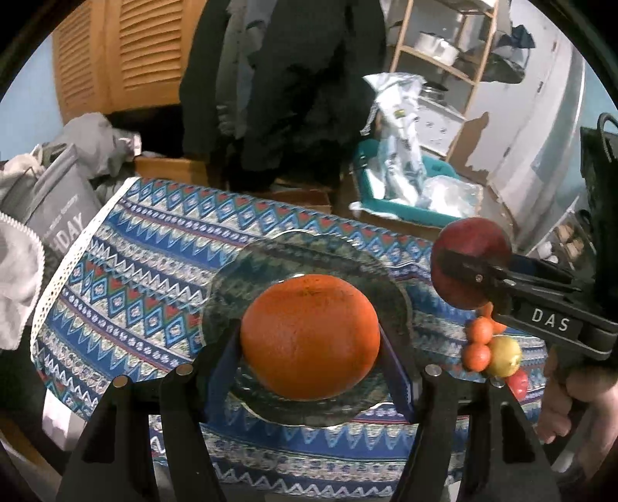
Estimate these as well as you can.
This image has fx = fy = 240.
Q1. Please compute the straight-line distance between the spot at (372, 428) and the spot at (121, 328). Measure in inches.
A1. 13.7 in

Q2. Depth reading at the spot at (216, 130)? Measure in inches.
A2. 19.2 in

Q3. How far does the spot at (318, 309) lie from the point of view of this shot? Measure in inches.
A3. 3.6 in

